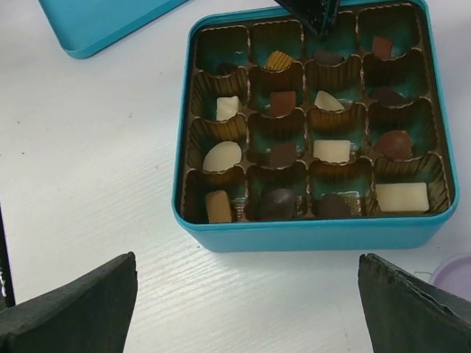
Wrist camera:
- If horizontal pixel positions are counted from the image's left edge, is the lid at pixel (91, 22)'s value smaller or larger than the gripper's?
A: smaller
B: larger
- A
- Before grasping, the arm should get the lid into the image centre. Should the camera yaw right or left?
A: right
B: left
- B
